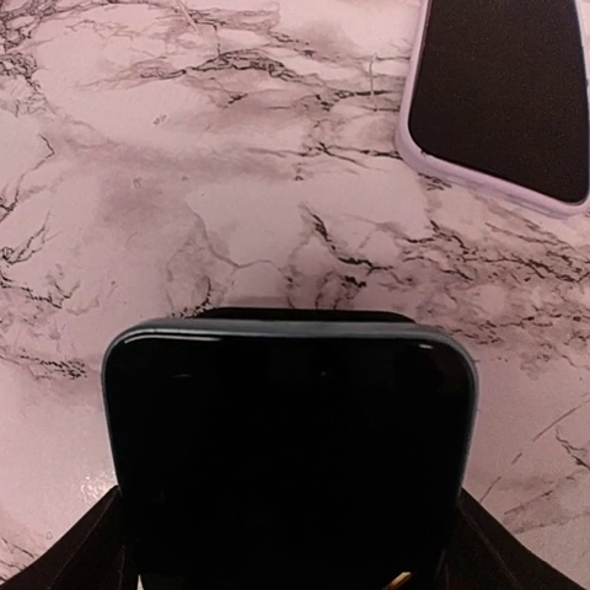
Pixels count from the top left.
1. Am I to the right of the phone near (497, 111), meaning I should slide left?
No
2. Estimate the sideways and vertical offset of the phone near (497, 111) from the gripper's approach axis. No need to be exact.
Right 8 centimeters / up 9 centimeters
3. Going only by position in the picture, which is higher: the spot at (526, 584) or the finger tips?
The finger tips
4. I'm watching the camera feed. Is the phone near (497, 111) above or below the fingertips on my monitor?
Above
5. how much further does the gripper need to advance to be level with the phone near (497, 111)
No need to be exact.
Approx. 8 centimeters
